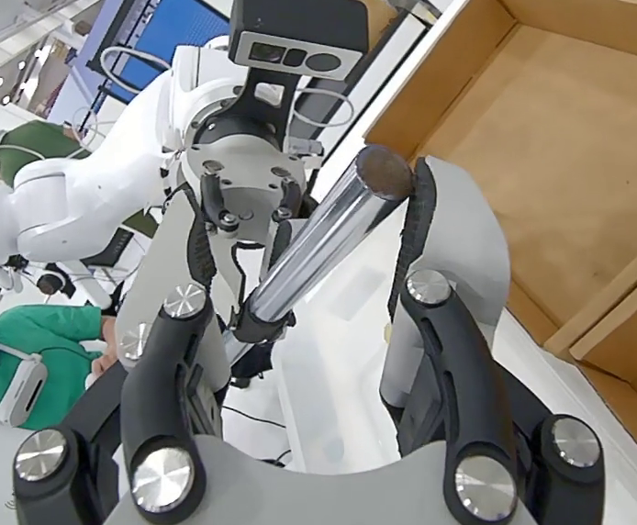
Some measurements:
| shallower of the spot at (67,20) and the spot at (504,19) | The spot at (504,19). |
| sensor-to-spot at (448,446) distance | 7.1 cm. |
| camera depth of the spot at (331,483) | 6.8 cm. |
